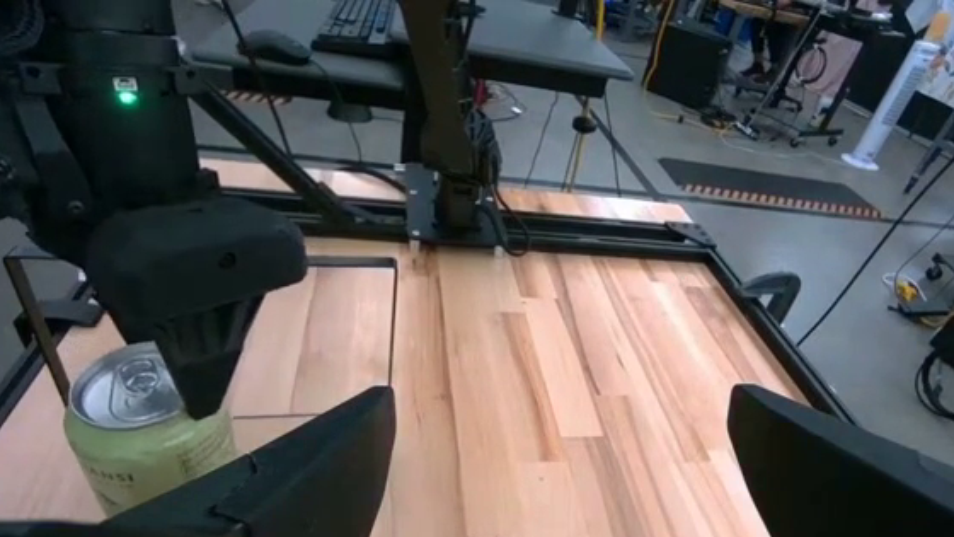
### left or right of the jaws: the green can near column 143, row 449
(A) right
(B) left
B

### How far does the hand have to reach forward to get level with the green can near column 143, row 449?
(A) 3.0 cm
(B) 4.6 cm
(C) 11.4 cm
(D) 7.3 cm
C

